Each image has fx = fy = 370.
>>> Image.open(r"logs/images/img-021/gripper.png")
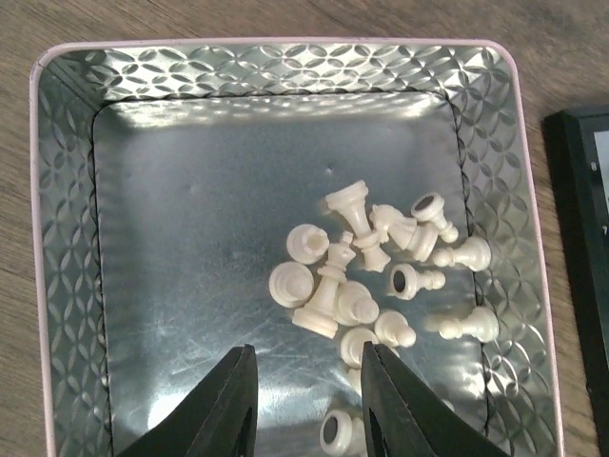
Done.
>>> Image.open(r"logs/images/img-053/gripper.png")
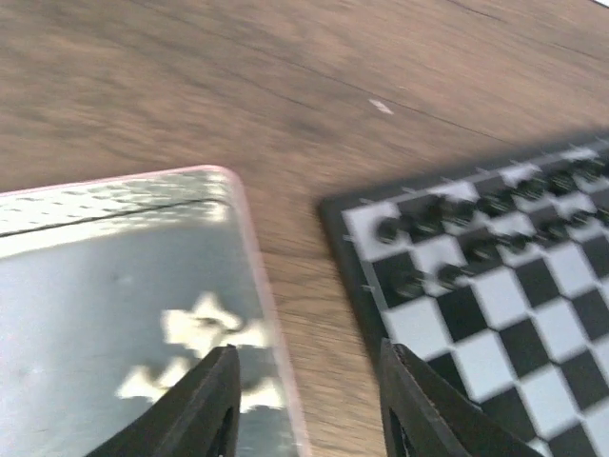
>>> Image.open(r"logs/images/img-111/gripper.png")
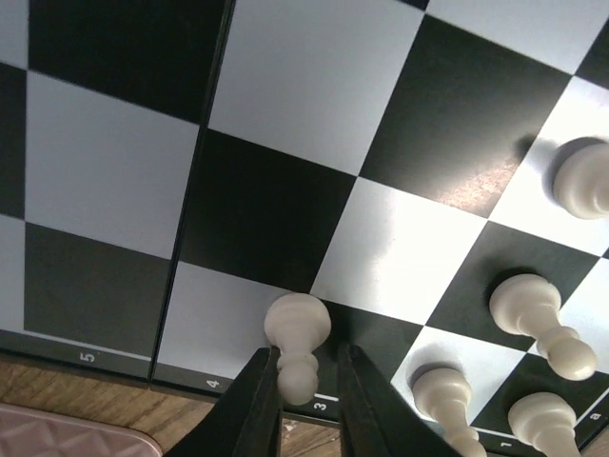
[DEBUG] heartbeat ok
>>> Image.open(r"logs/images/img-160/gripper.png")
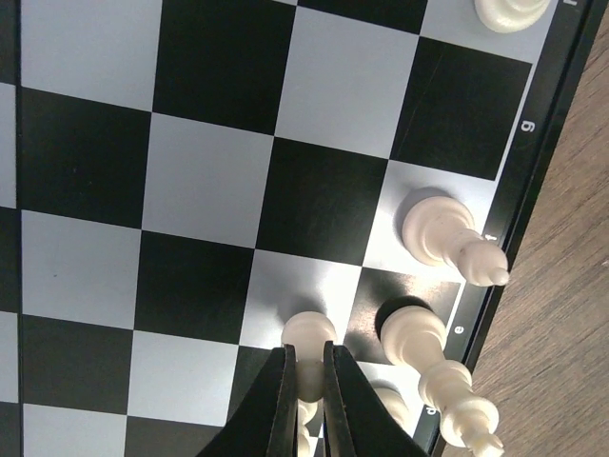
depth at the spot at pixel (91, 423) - 0.119 m
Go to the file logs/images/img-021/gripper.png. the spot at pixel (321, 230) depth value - 0.167 m
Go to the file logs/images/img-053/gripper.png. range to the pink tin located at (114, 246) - 0.206 m
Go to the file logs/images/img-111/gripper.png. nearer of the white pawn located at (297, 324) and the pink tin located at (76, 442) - the white pawn
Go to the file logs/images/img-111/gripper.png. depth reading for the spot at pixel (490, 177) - 0.079 m
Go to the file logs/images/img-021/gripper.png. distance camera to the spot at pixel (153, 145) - 0.166 m
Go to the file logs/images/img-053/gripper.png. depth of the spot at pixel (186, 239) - 0.217 m
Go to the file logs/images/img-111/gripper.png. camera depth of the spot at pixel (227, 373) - 0.101 m
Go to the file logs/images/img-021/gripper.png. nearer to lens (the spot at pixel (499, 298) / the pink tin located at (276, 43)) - the pink tin located at (276, 43)
